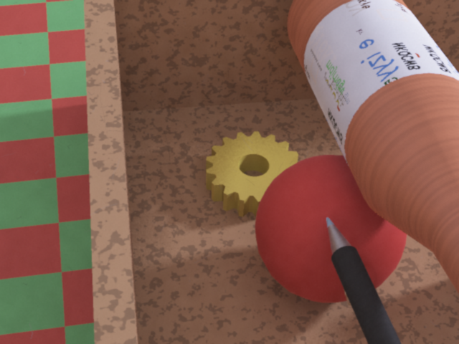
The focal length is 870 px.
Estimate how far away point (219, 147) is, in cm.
47.6
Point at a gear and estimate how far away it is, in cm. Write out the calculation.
Pixel: (242, 160)
Edges: (218, 201), (270, 134)
Size in pixels = √((270 - 218)² + (201 - 134)²) = 85 px
Physical size ≈ 4.9 cm
Distance = focal length · physical size / size in pixels = 870 · 4.9 / 85 = 50.2 cm
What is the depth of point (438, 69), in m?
0.356
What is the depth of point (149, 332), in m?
0.411
